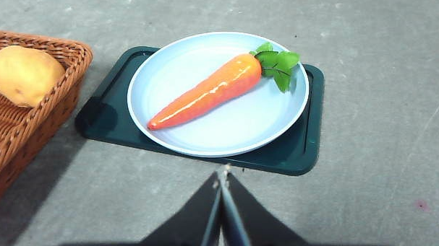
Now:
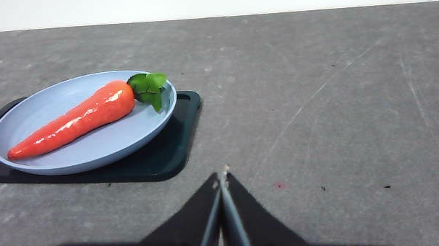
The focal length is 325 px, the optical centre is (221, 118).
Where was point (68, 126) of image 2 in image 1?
[201, 100]
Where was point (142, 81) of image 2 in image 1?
[271, 57]
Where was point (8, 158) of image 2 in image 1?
[147, 128]
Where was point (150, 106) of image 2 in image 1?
[272, 81]
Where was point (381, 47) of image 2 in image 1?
out of view
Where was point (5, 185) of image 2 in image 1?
[143, 152]
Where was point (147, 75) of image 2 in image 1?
[279, 52]
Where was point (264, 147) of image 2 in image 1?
[400, 153]
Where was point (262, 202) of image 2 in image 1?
[404, 221]
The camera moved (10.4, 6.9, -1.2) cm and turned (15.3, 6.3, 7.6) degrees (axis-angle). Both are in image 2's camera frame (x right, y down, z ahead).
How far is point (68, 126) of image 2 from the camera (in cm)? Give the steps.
In image 1: (201, 100)
Lens distortion: small
Corrected for the turn = (201, 100) rotated by (-15.3, -6.3, -7.6) degrees = (167, 193)
Shift in x = 167 - 68 = 99 px
Pixels from centre = 167 - 221 = -54 px
Depth = (focal length * move right - pixels from centre * move ahead) / shift = (325 * 10.4 - (-54) * (-1.2)) / 99 = (3380 - 64.8) / 99 = 3315.2 / 99 = 33.5 cm
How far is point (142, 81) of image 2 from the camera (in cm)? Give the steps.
In image 1: (271, 57)
Lens distortion: small
Corrected for the turn = (271, 57) rotated by (-15.3, -6.3, -7.6) degrees = (232, 141)
Shift in x = 232 - 142 = 90 px
Pixels from centre = 232 - 221 = 11 px
Depth = (focal length * move right - pixels from centre * move ahead) / shift = (325 * 10.4 - 11 * (-1.2)) / 90 = (3380 - (-13.2)) / 90 = 3393.2 / 90 = 37.7 cm
